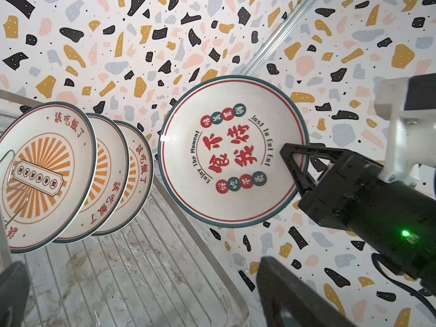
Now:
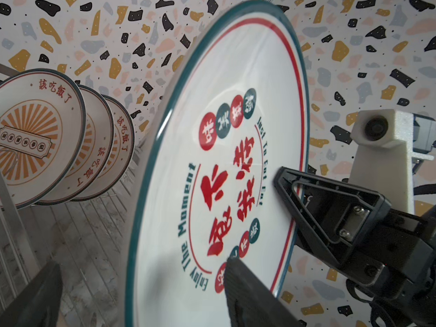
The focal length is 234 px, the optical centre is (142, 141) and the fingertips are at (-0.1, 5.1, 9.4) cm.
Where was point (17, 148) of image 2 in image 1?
[31, 184]
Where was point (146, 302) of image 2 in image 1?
out of view
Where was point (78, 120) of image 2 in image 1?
[89, 156]
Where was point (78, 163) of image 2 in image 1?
[93, 198]
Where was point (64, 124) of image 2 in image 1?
[76, 160]
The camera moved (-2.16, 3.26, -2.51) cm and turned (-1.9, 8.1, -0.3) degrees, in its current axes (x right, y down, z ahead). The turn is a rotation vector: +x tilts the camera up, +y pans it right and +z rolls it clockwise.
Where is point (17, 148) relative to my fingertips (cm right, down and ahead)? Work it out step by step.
In image 1: (31, 184)
Lens distortion: small, but non-square pixels can throw off triangulation
Depth by eye ≈ 30.4 cm
Right of the camera = (x − centre x) × depth ÷ focal length = (17 − 142) × 30.4 ÷ 234 = -16.2 cm
Down from the camera = (y − centre y) × depth ÷ focal length = (148 − 141) × 30.4 ÷ 234 = 0.9 cm
Offset = (right, down, depth) − fingertips = (-16.2, 0.9, 30.4) − (-0.1, 5.1, 9.4) = (-16.1, -4.2, 21.0) cm
Would the fingertips close on that exact spot? no
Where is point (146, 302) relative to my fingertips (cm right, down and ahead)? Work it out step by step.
In image 1: out of view, so can't triangulate
Depth by eye ≈ 9.7 cm
Right of the camera ≈ 0.2 cm
Down from the camera ≈ 6.2 cm
Offset = (right, down, depth) − fingertips = (0.2, 6.2, 9.7) − (-0.1, 5.1, 9.4) = (0.3, 1.1, 0.3) cm
Would the fingertips close on that exact spot? maybe
